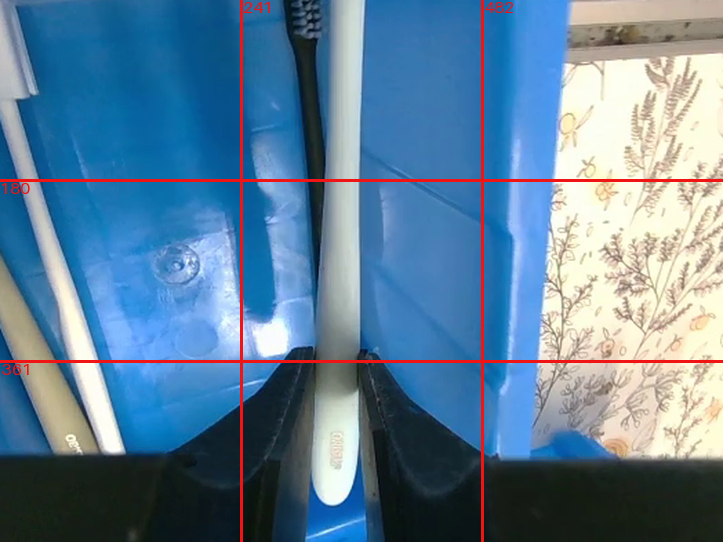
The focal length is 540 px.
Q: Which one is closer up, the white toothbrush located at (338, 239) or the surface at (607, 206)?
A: The white toothbrush located at (338, 239)
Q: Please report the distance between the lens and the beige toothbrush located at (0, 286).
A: Roughly 0.170 m
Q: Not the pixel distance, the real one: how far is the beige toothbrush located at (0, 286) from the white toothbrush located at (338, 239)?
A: Roughly 0.119 m
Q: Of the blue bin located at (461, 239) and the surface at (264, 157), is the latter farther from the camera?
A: Yep
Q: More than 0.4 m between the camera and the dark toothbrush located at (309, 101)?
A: Nope
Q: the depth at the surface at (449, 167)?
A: Roughly 0.124 m
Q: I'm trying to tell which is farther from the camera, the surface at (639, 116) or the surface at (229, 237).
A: The surface at (639, 116)
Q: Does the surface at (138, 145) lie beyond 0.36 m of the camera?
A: Nope
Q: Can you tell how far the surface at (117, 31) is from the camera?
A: Roughly 0.162 m
